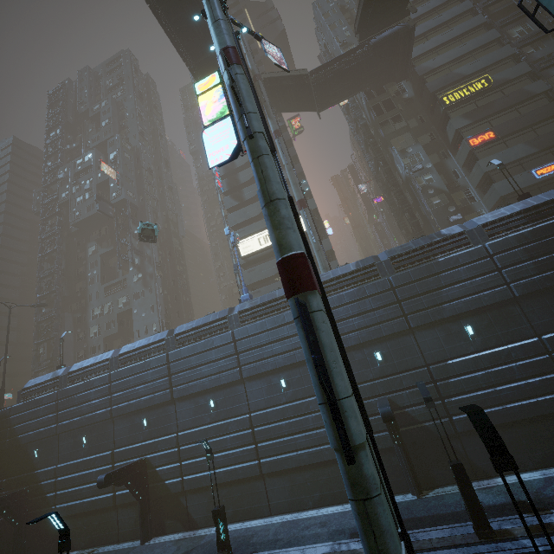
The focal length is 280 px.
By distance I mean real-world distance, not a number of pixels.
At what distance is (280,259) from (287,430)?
49.2 feet

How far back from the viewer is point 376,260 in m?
19.9

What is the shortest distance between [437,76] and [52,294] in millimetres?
65315

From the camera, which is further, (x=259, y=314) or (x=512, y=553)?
(x=259, y=314)

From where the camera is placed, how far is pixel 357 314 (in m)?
18.7

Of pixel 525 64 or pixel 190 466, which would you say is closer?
pixel 190 466

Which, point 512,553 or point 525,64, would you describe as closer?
point 512,553

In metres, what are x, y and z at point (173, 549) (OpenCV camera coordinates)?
(-6.20, 16.31, 16.59)

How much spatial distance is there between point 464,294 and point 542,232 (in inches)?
228

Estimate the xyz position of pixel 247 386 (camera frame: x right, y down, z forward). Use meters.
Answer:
(-2.15, 7.88, 19.94)

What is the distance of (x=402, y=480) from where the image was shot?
617 inches

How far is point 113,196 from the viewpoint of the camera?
156 ft

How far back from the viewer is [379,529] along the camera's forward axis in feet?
17.2

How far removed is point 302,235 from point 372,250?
71.1 m

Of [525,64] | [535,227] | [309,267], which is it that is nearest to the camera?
[309,267]

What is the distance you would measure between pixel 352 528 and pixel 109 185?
58392 mm

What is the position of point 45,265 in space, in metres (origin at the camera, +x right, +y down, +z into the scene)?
(-44.17, -2.23, 52.84)

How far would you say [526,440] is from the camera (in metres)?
14.5

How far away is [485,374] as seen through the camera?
1562cm

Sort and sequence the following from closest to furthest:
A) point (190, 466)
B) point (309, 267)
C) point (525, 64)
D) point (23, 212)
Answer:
1. point (309, 267)
2. point (190, 466)
3. point (525, 64)
4. point (23, 212)

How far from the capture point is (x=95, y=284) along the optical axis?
47250 mm

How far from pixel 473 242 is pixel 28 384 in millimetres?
40507

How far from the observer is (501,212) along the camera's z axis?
18.3 meters
